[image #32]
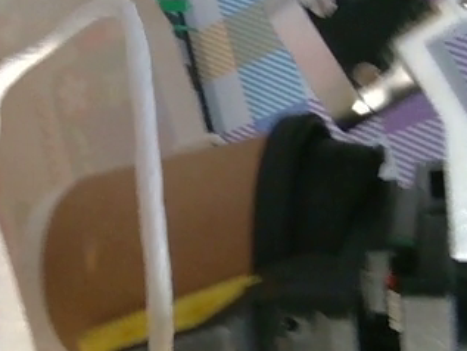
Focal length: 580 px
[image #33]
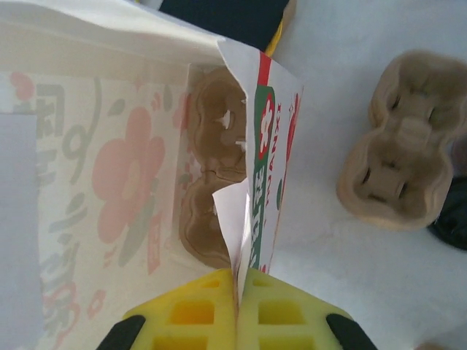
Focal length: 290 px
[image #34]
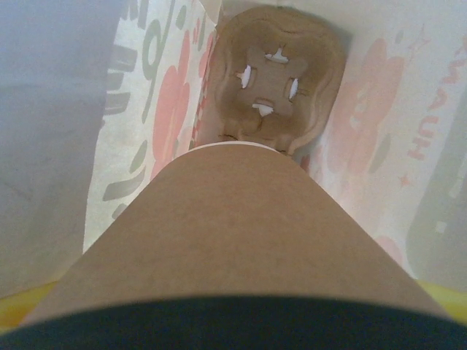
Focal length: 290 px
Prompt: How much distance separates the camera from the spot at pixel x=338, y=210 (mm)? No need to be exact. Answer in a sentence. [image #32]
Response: I'd say 149 mm.

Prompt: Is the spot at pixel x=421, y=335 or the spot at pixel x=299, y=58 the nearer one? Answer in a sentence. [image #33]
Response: The spot at pixel x=421, y=335 is closer to the camera.

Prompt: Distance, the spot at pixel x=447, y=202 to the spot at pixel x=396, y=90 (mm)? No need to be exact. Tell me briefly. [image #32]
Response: About 45 mm apart.

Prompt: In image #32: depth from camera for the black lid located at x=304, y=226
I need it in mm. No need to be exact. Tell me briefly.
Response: Approximately 146 mm.

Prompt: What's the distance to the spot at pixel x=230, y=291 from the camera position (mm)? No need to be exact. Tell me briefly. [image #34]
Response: Depth: 40 mm.

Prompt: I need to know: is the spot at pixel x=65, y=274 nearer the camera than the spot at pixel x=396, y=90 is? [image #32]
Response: No

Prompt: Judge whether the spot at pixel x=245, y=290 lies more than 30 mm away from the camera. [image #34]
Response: Yes

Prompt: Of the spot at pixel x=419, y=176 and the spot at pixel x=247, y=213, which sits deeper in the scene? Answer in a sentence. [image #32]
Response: That's the spot at pixel x=419, y=176.

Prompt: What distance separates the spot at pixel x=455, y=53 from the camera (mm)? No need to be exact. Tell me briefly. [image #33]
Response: Around 424 mm.

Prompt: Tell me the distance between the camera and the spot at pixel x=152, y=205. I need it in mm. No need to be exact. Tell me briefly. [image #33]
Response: Somewhere near 290 mm.

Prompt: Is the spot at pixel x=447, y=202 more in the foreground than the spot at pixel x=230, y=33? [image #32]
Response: Yes

